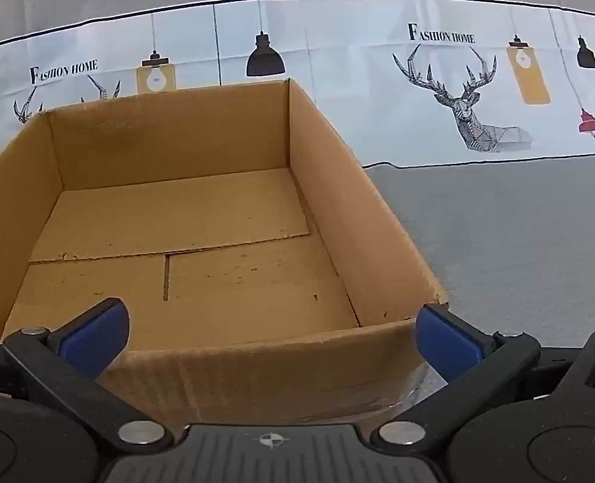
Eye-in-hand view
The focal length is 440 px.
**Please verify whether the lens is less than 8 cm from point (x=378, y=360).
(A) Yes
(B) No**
(B) No

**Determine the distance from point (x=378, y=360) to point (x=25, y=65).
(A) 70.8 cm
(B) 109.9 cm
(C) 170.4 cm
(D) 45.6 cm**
(A) 70.8 cm

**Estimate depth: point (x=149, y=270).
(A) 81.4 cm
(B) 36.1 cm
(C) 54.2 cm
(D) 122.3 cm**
(B) 36.1 cm

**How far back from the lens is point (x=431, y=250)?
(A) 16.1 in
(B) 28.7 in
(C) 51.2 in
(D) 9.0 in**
(A) 16.1 in

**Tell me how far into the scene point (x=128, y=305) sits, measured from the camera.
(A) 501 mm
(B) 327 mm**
(B) 327 mm

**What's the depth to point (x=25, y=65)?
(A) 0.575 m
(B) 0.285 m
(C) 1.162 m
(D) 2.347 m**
(A) 0.575 m

